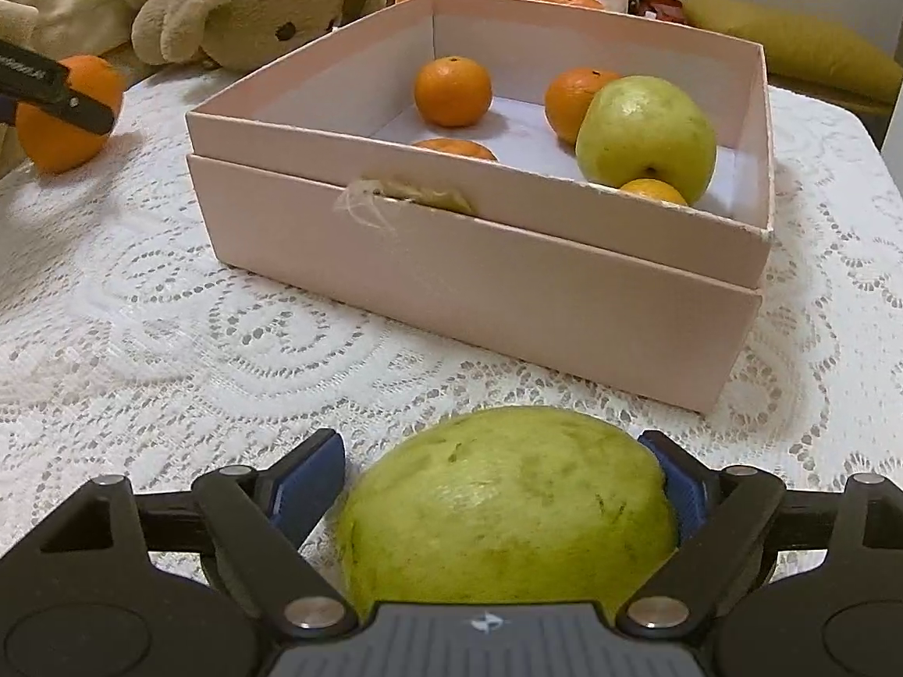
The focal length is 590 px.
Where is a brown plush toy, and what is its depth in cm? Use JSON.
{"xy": [247, 5], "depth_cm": 33.9}
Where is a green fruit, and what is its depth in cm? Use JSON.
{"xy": [642, 129], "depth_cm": 20.9}
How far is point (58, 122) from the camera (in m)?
0.258
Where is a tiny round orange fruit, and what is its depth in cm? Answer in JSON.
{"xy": [451, 86], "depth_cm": 28.7}
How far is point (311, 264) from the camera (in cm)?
19.6
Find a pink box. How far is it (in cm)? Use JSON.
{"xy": [564, 273], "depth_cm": 15.4}
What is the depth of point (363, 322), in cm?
19.6
